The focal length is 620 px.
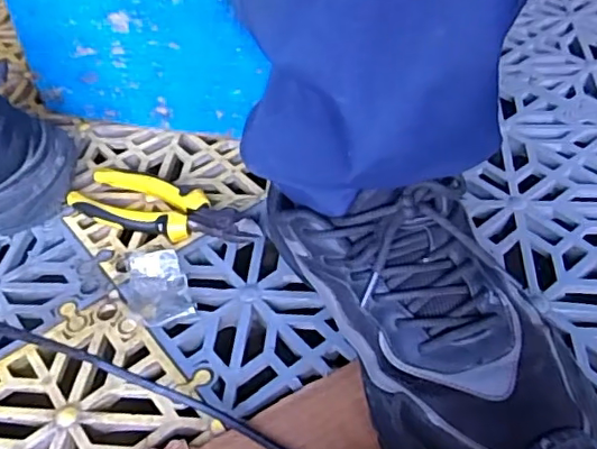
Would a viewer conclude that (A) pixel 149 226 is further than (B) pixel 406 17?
Yes

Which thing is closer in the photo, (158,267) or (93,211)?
(158,267)

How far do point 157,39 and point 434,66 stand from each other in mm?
352

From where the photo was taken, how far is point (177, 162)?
53.4 centimetres

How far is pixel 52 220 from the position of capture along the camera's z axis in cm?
48.9

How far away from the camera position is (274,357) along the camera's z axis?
0.39 m

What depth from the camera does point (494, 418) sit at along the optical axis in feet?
0.95

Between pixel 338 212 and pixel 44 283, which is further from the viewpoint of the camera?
pixel 44 283

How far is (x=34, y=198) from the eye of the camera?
469 mm

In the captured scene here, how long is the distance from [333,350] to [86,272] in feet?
0.62

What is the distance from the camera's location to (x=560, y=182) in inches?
18.89

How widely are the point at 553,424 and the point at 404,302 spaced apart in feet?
0.28

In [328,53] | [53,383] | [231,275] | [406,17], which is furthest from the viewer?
[231,275]

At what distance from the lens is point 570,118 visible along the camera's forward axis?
1.729 feet

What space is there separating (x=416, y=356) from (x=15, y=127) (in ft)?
1.10

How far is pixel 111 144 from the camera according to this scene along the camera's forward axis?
555mm

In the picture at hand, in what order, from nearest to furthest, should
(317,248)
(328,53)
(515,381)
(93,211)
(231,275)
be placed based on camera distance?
1. (328,53)
2. (515,381)
3. (317,248)
4. (231,275)
5. (93,211)

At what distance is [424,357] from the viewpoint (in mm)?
305

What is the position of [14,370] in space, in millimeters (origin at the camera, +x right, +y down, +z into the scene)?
(-182, 94, 399)

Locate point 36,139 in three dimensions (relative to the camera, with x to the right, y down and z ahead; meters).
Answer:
(-0.199, -0.064, 0.473)

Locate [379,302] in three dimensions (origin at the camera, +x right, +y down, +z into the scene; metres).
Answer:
(0.041, 0.039, 0.316)

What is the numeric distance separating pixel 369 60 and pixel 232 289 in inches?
10.05

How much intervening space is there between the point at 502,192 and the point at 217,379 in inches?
10.00
